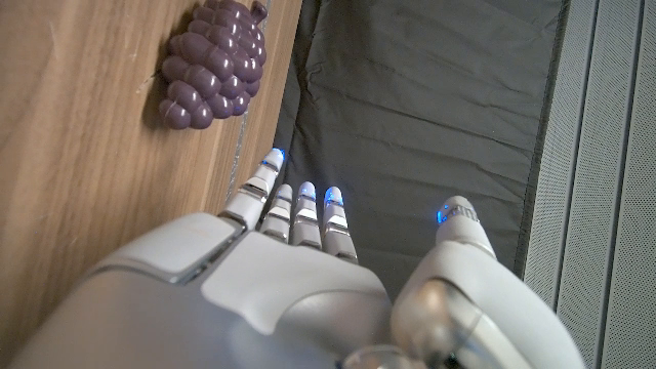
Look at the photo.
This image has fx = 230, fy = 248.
**Question:** I'd like the distance from the camera to the spot at (x=72, y=199).
**Answer:** ~11.9 centimeters.

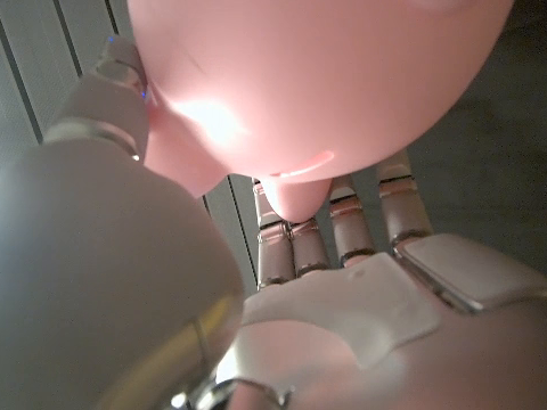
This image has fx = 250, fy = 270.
**Question:** I'd like the distance from the camera to the spot at (x=468, y=131).
**Answer:** ~50.6 centimeters.

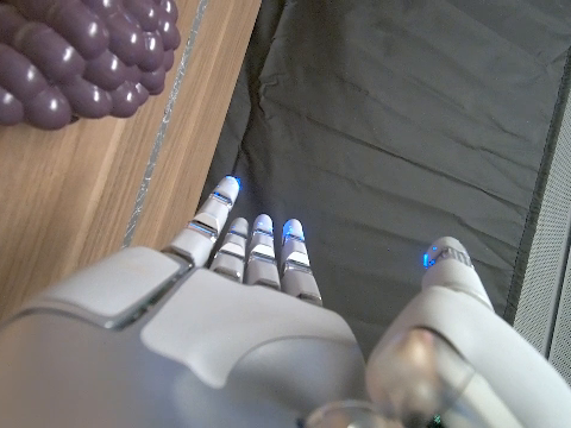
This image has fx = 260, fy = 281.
**Question:** I'd like the distance from the camera to the spot at (x=146, y=123).
**Answer:** ~27.6 centimeters.

